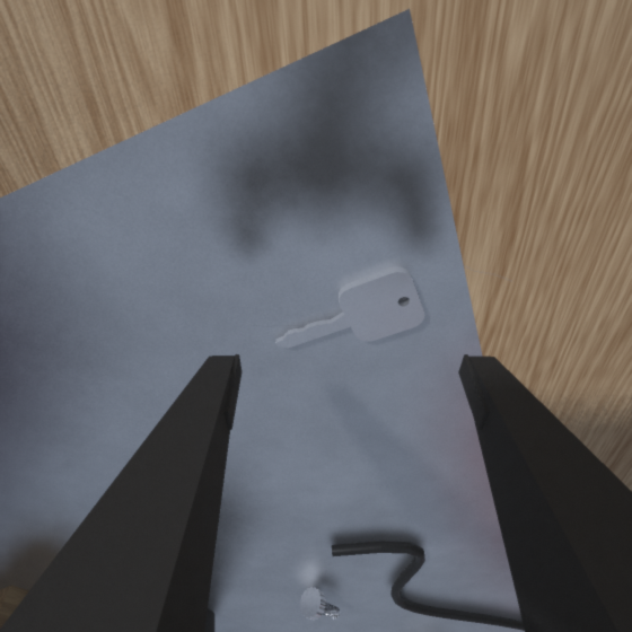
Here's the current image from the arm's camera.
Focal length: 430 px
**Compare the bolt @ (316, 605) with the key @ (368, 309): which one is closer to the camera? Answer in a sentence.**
I'd say the key.

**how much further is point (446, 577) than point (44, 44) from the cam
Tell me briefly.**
About 20.6 cm further away.

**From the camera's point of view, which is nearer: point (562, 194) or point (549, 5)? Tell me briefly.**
Closer: point (549, 5)

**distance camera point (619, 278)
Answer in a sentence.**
It's roughly 14.3 cm from the lens.

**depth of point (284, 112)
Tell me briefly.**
10.8 cm from the camera.

